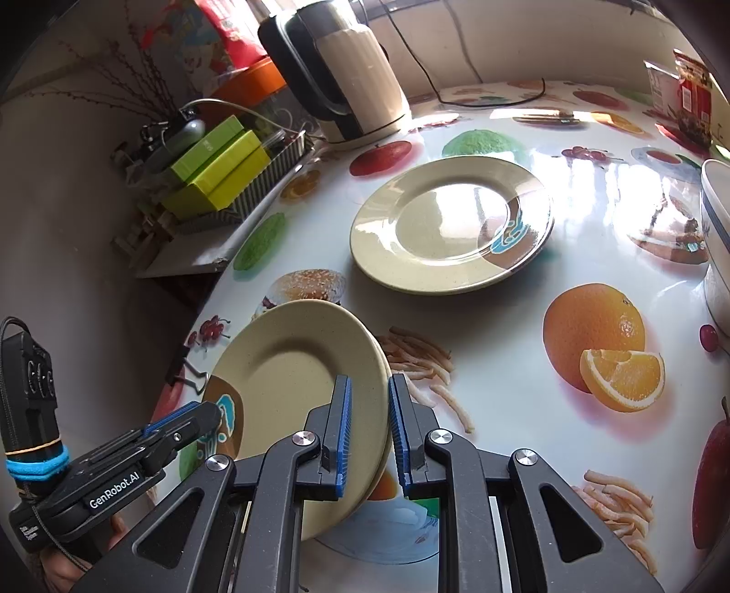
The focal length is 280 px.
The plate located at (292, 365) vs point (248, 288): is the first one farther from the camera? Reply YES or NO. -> NO
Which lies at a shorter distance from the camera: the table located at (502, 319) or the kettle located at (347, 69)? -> table
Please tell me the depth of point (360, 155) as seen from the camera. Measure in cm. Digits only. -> 33.5
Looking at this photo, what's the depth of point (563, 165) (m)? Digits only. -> 0.177
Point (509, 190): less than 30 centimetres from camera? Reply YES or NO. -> YES
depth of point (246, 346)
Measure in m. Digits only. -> 0.180
